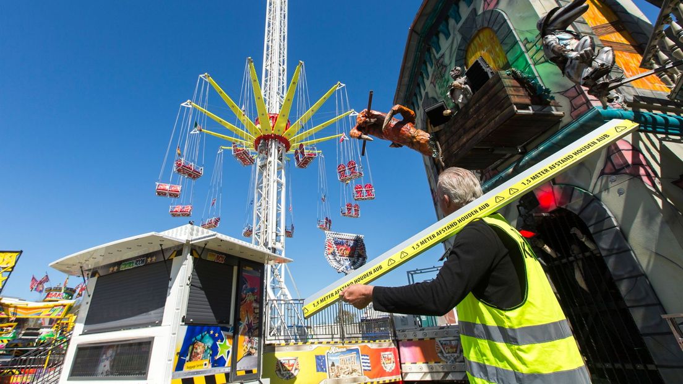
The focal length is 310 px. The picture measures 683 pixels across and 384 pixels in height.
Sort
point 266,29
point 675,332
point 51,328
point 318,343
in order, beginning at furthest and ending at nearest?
point 266,29
point 51,328
point 318,343
point 675,332

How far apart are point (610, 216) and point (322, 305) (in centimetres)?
590

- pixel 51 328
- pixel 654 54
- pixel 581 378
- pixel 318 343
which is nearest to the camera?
pixel 581 378

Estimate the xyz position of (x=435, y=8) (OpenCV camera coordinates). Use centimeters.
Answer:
(308, -600, 1005)

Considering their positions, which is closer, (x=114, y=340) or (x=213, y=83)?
(x=114, y=340)

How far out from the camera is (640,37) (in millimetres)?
7391

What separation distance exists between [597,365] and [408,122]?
263 inches

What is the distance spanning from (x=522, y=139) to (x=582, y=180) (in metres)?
1.50

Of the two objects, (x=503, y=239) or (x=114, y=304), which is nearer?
(x=503, y=239)

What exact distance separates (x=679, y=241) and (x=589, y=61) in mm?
3167

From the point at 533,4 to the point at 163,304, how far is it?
34.0 ft

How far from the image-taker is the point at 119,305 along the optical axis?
6758 mm

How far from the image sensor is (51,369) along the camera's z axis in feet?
28.0

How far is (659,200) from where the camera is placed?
16.3 feet

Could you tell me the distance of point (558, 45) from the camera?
224 inches

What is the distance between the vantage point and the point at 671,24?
490 cm

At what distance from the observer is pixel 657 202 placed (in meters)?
4.96

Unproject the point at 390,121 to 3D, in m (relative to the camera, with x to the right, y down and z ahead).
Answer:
(1.38, -1.97, 8.63)

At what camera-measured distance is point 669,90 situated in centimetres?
659

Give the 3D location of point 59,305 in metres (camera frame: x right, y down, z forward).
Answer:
(-14.37, 5.79, 15.69)

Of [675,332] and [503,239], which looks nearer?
[503,239]

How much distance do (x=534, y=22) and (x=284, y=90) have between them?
1965 centimetres

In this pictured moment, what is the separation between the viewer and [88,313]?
710 cm
